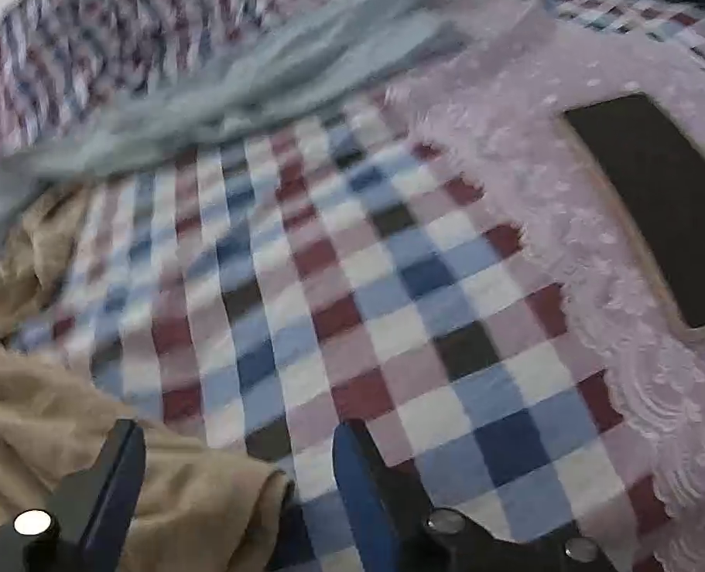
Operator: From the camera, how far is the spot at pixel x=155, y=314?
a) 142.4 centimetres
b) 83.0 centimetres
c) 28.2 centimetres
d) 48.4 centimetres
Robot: c
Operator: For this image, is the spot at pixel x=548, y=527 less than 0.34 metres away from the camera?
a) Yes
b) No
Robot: a
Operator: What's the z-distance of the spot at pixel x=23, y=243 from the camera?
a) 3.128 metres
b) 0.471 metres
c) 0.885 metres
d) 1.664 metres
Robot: b
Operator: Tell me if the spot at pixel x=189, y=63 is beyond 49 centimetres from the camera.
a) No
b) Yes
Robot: b
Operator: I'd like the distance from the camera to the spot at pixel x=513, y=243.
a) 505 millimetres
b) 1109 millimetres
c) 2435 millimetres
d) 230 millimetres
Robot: d
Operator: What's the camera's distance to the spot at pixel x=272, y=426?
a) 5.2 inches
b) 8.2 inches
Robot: b
